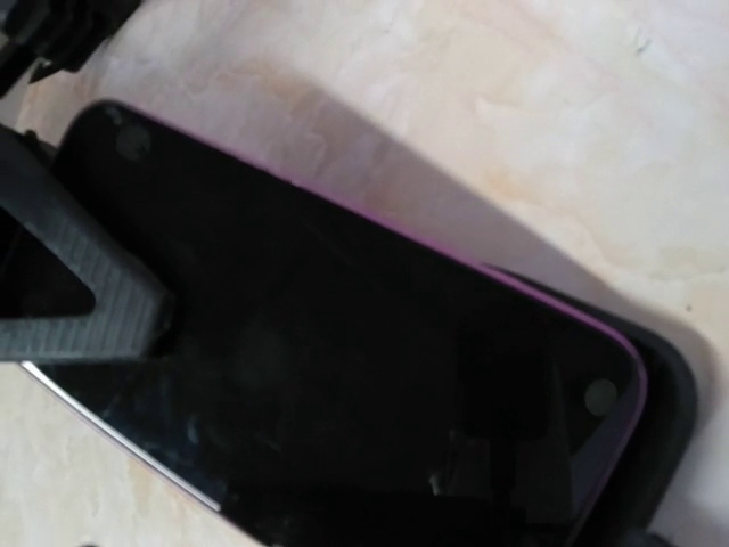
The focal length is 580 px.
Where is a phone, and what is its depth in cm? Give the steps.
Location: (350, 386)
Edges: (244, 527), (376, 220)
Apparent size = √((376 - 244)² + (527 - 220)²) = 334 px
True size ≈ 6.9 cm
Distance = focal length · true size / apparent size = 580 · 6.9 / 334 = 12.0 cm
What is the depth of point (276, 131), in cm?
18.8
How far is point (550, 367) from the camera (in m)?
0.10
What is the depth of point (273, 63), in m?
0.20
